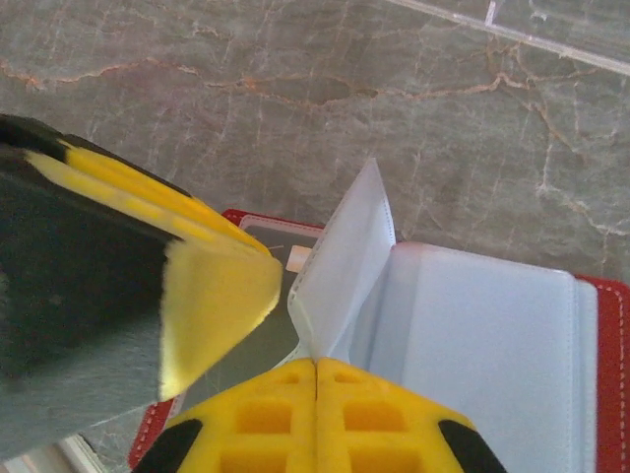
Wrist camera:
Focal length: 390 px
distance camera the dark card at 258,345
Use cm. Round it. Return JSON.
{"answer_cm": 15}
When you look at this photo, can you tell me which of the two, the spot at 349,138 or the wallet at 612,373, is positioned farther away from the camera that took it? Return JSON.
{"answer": "spot at 349,138"}
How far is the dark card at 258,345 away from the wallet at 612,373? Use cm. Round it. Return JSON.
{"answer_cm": 12}
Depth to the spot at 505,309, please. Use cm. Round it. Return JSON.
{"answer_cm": 13}
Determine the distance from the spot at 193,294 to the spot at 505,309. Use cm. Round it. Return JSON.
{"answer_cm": 10}
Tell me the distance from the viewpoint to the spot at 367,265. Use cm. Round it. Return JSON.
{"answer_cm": 13}
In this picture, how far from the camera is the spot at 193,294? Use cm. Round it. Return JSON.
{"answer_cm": 8}
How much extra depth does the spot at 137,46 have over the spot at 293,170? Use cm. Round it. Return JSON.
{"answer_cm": 5}
